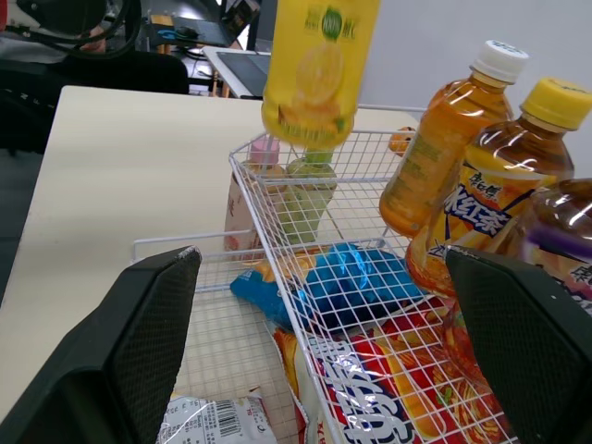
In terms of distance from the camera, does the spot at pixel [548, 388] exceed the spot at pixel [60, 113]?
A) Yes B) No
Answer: B
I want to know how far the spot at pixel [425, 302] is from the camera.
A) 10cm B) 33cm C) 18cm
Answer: B
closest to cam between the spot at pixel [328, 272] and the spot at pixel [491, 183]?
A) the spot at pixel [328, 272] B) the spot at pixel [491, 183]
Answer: B
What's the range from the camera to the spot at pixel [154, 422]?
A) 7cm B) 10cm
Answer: A
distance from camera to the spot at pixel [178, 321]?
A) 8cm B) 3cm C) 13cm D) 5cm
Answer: A
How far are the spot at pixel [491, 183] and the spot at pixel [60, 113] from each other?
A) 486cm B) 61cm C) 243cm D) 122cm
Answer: B
